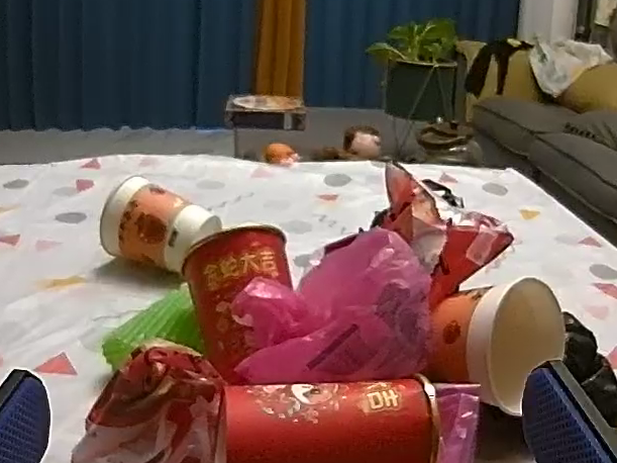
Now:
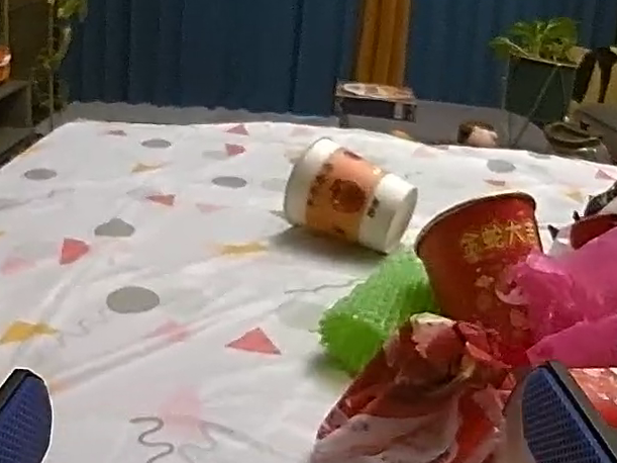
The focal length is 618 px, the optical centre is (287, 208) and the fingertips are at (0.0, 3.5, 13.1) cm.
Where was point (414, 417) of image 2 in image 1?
[129, 426]
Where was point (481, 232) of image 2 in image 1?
[219, 263]
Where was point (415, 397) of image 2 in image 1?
[123, 410]
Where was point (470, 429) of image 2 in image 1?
[181, 436]
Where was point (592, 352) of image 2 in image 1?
[283, 370]
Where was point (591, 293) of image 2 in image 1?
[316, 313]
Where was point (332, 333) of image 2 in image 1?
[111, 355]
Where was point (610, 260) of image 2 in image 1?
[326, 283]
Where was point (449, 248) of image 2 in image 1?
[199, 278]
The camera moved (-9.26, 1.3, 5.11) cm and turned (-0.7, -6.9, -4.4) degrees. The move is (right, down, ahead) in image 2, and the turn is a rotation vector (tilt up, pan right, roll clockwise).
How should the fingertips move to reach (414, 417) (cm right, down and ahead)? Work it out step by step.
Match in image 1: (129, 426)
Lens distortion: too large to triangulate
Depth ≈ 21.7 cm
Right of the camera ≈ 4.7 cm
Down from the camera ≈ 7.8 cm
Offset = (right, down, depth) − fingertips = (4.7, 7.8, 21.7) − (0.0, 3.5, 13.1) = (4.7, 4.3, 8.6) cm
Between the fingers? no
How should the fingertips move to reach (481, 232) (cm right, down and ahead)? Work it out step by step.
Match in image 1: (219, 263)
Lens distortion: small
With the camera's turn undone = (219, 263) rotated by (0.7, 6.9, 4.4) degrees = (290, 253)
Shift in x = 290 − 481 = -191 px
Pixels from centre = 290 − 287 = 3 px
Depth = (focal length × move right − pixels from centre × move ahead) ÷ shift = (618 × (-9.26) − 3 × 5.11) ÷ (-191) = (-5722.68 − 15.33) ÷ (-191) = -5738.01 ÷ (-191) = 30.0 cm
Right of the camera ≈ 9.8 cm
Down from the camera ≈ 1.2 cm
Offset = (right, down, depth) − fingertips = (9.8, 1.2, 30.0) − (0.0, 3.5, 13.1) = (9.8, -2.3, 16.9) cm
Between the fingers? no
